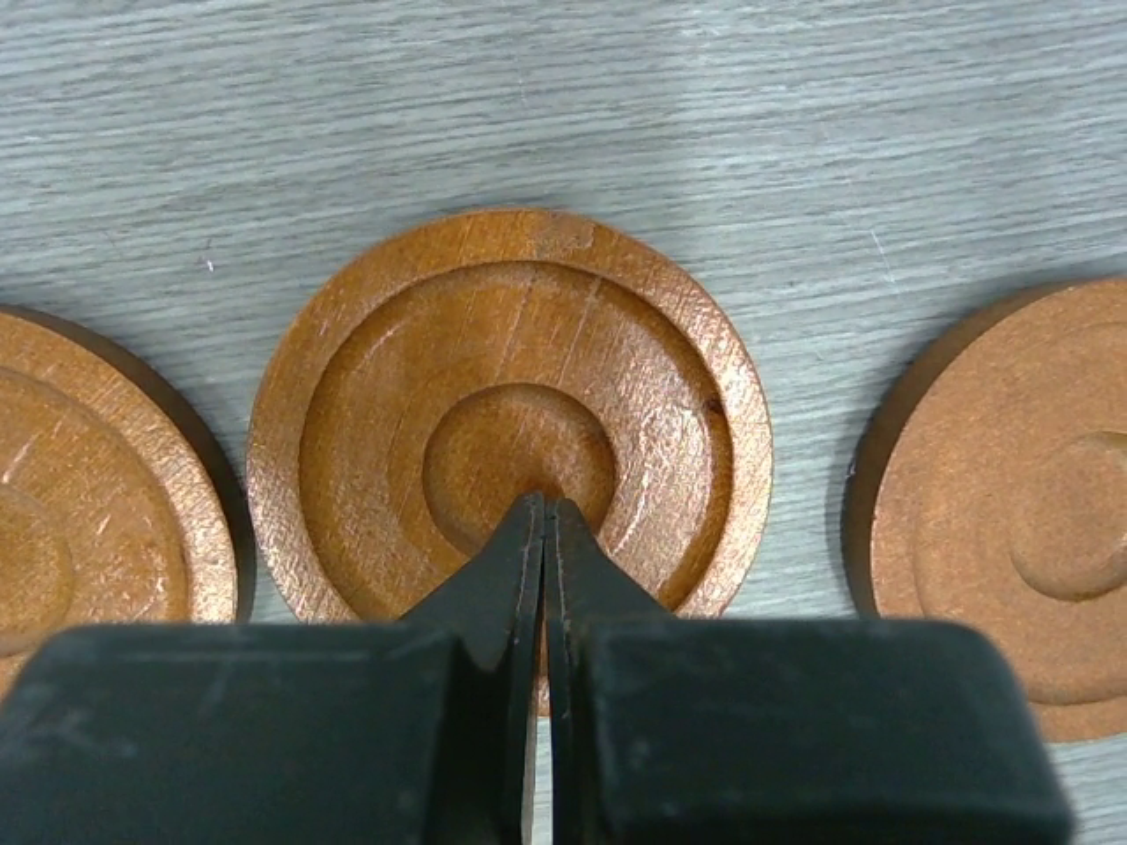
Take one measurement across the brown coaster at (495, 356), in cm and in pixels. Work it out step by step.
True size ~ 10.2 cm
Edge pixels: (255, 417), (765, 409)
Size in the image = sqrt((765 - 255)**2 + (417 - 409)**2) = 510 px
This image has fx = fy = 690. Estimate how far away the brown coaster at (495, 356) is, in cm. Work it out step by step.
Distance from the camera = focal length * true size / size in the image = 690 * 10.2 / 510 = 13.8 cm
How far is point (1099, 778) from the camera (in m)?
0.181
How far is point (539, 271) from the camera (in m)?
0.136
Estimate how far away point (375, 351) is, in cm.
13.9
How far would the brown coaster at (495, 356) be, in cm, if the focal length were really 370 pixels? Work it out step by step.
Distance from the camera = focal length * true size / size in the image = 370 * 10.2 / 510 = 7.4 cm
